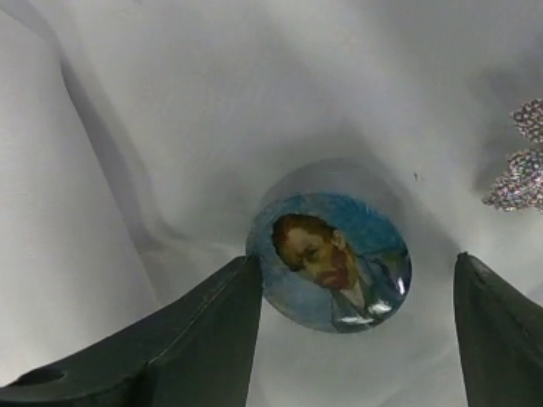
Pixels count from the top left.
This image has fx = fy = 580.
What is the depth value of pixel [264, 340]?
16.1 cm
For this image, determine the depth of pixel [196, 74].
14.0 cm
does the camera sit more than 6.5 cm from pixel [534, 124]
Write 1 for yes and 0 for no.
1
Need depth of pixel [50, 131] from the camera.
12.7 cm
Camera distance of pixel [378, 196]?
14.1 cm
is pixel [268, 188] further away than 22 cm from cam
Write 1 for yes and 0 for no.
0
